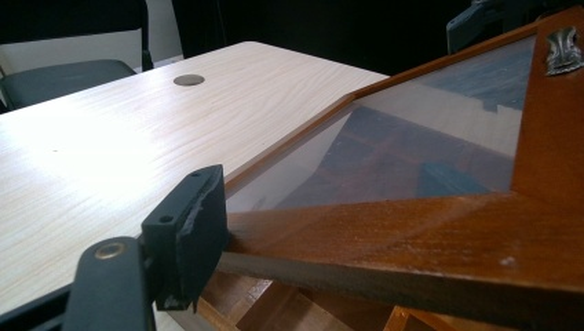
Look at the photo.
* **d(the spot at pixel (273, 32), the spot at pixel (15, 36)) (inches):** 33.2
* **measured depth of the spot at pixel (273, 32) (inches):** 50.0
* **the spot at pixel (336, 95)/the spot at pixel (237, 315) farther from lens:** spot at pixel (336, 95)
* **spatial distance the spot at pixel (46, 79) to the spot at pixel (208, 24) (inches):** 28.2
